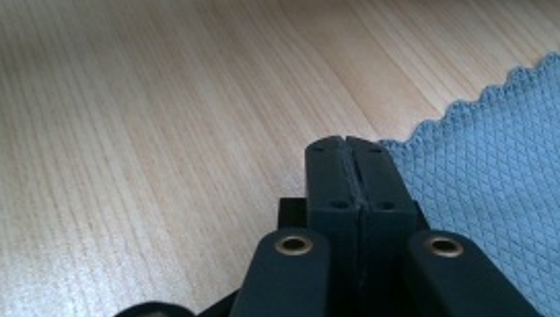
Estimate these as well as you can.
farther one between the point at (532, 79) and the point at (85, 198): point at (532, 79)
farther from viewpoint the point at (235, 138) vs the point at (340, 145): point at (235, 138)
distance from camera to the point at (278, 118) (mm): 126
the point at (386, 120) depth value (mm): 128
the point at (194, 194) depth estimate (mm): 113
